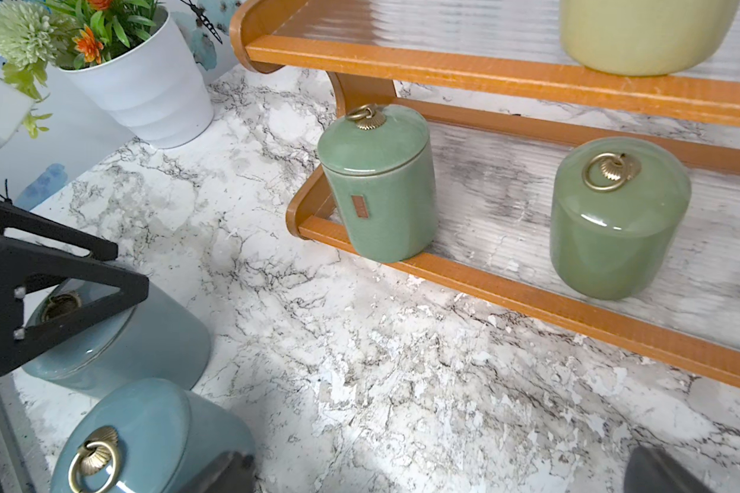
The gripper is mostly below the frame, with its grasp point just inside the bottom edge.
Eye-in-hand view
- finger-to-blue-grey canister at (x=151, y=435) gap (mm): 188
